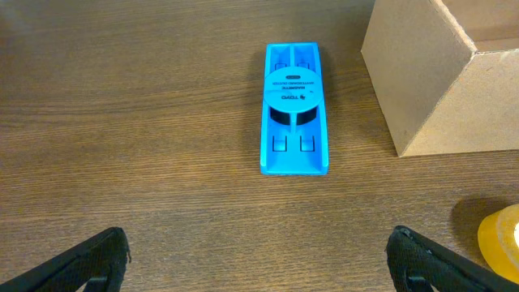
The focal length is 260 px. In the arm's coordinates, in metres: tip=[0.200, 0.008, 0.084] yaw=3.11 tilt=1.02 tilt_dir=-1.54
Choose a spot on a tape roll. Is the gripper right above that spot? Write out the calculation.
Tape roll: pixel (498, 231)
Going straight down, the gripper lands at: (272, 273)
Gap right in the picture ~ 0.141 m
Gap up in the picture ~ 0.020 m
Picture right, in the arm's axes = (cos(yaw), sin(yaw)) = (cos(3.11), sin(3.11)) = (-1.000, 0.032)
Picture up, in the arm's axes = (-sin(yaw), cos(yaw)) = (-0.032, -1.000)
Move = gap right * picture right + gap up * picture up = 0.141 * (-1.000, 0.032) + 0.020 * (-0.032, -1.000) = (-0.142, -0.015) m
Target = tip + move = (0.200, 0.008) + (-0.142, -0.015) = (0.058, -0.007) m
Length of the move = sqrt((-0.142)**2 + (-0.015)**2) = 0.143 m
Lined up (within 0.02 m)? 0.143 >= 0.02, so no
